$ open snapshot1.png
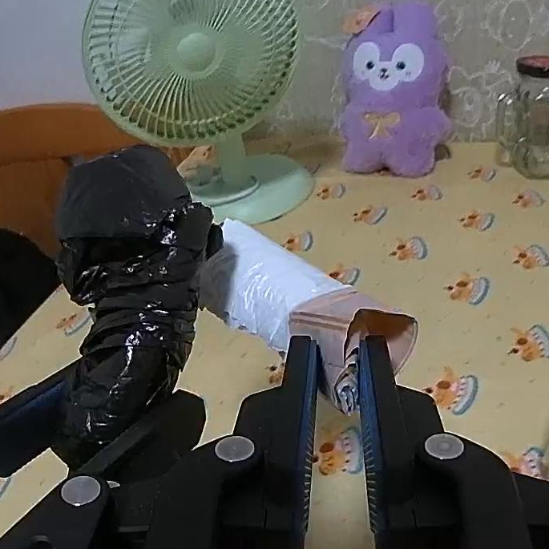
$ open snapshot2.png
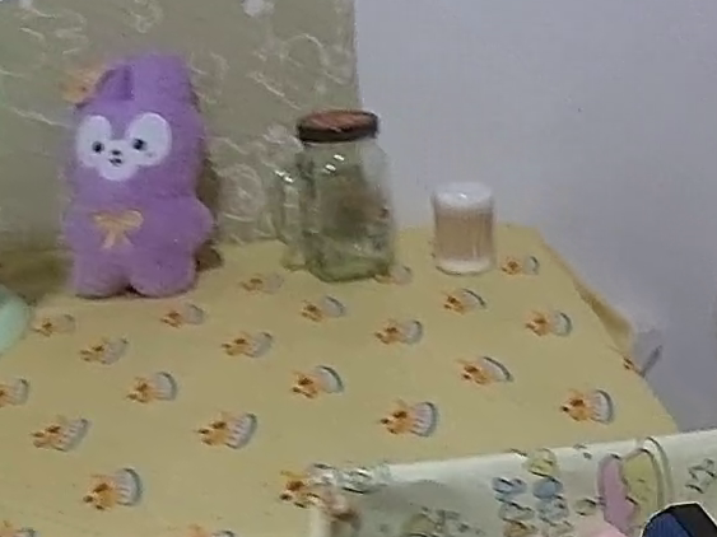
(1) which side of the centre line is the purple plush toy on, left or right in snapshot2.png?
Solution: left
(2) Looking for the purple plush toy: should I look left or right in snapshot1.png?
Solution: right
